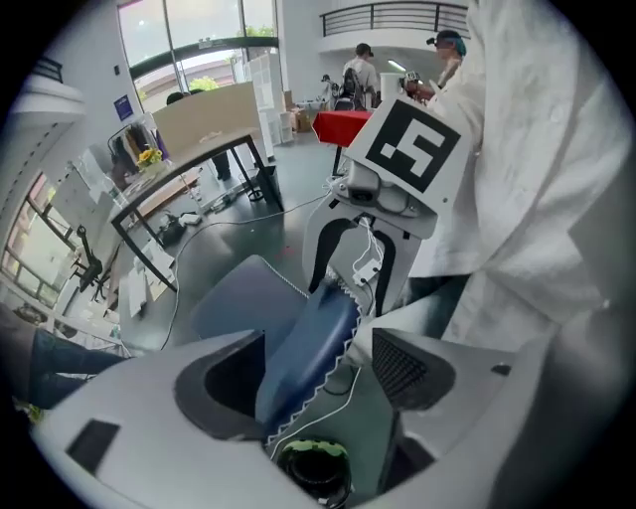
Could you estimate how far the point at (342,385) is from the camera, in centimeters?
71.0 cm.
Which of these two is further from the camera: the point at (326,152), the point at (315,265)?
The point at (326,152).
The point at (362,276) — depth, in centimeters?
100.8 cm.
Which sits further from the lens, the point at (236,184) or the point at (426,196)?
The point at (236,184).
